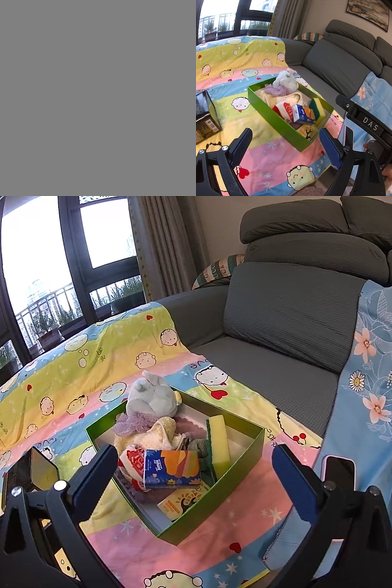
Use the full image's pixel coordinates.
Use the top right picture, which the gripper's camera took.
Give the 3D distance separating the cartoon blanket seen at (227, 63) and the green box seen at (275, 119).
A: 19.9 inches B: 10.2 inches
A: 19.9 inches
Between the cartoon blanket seen at (227, 63) and the green box seen at (275, 119), which is further from where the shot was taken?
A: the green box B: the cartoon blanket
B: the cartoon blanket
Camera distance of the surface at (334, 76)?
A: 26.4 inches B: 5.5 inches C: 9.2 inches D: 15.6 inches
A: 26.4 inches
What distance separates the surface at (277, 126) from the camera?
A: 3.5 inches B: 5.0 inches C: 10.2 inches D: 7.1 inches
C: 10.2 inches
Pick the farther one: the surface at (231, 97) or the surface at (241, 147).
A: the surface at (241, 147) B: the surface at (231, 97)
B: the surface at (231, 97)
Compare the depth of the surface at (290, 181) and the surface at (239, 97); which is closer to the camera?
A: the surface at (290, 181) B: the surface at (239, 97)
A: the surface at (290, 181)
How far off is the surface at (229, 142) from whoever took this picture?
A: 7.8 inches B: 15.9 inches
A: 7.8 inches
If I drew a straight line from the surface at (290, 181) to the surface at (239, 97), how long would it be?
A: 14.0 inches B: 20.5 inches
A: 14.0 inches
